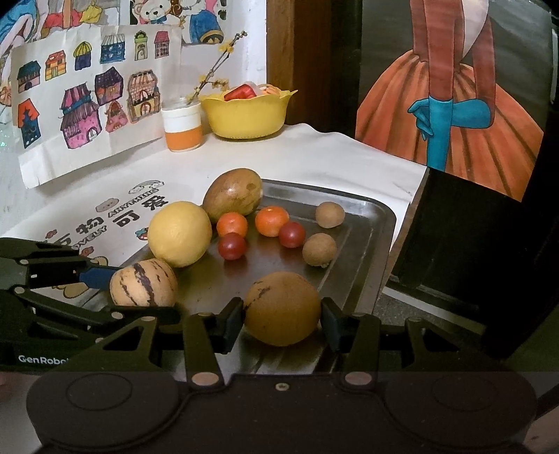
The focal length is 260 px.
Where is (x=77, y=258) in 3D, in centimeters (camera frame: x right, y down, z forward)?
(-15.4, 1.3, 15.2)

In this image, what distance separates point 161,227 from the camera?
0.196 metres

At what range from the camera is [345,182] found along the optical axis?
357 mm

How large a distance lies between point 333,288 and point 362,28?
0.766m

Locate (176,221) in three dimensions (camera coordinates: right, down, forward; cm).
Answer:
(-8.3, -1.6, 19.5)

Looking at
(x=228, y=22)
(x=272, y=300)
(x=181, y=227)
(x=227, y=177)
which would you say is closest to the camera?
(x=272, y=300)

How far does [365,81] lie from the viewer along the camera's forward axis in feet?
2.125

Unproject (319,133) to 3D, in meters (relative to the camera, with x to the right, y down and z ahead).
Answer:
(0.087, -0.252, 0.572)

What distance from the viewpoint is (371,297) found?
0.174 m

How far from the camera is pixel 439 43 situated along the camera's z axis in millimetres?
458

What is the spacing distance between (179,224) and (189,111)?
1.165ft

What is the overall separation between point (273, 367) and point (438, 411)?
0.120 meters

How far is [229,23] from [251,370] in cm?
71.5

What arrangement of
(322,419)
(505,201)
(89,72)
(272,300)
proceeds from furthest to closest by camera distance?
(505,201)
(89,72)
(272,300)
(322,419)

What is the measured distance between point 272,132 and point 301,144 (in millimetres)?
72

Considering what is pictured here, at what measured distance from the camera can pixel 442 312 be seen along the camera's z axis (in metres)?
0.895

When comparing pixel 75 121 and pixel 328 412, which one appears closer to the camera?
pixel 328 412

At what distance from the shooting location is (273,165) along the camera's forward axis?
41.3 cm

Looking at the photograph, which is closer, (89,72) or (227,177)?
(227,177)

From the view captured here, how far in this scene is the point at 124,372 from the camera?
50 mm

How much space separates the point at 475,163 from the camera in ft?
1.940

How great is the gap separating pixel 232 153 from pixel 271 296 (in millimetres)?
401

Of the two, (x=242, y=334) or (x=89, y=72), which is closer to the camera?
(x=242, y=334)
